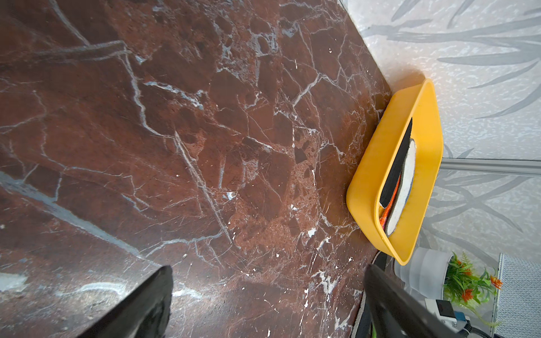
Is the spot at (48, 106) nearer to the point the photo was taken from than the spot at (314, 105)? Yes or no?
yes

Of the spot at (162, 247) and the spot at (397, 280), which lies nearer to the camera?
the spot at (162, 247)

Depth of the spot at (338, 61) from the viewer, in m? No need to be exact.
0.34 m

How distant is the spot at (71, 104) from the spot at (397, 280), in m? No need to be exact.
0.81 m

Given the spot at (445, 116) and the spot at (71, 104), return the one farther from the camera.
the spot at (445, 116)

